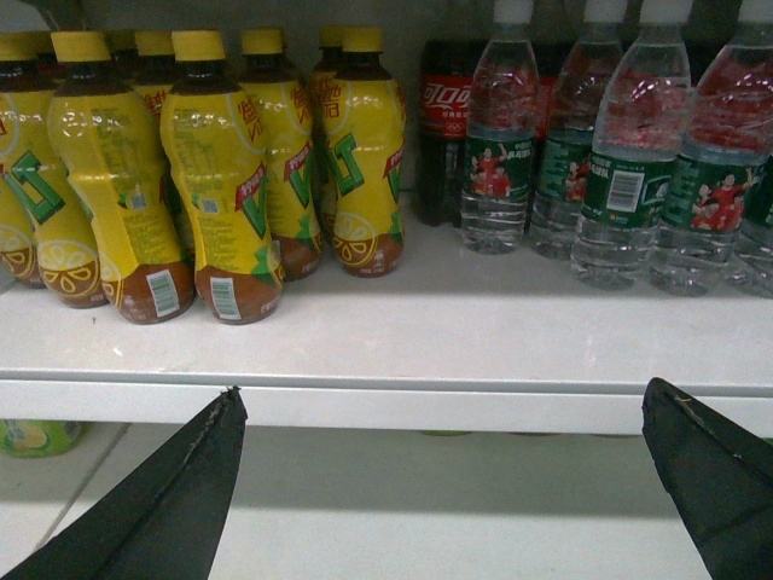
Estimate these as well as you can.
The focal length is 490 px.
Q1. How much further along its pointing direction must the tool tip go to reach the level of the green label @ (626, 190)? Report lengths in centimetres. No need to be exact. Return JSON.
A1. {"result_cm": 29}

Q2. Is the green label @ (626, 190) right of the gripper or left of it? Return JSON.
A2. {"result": "right"}

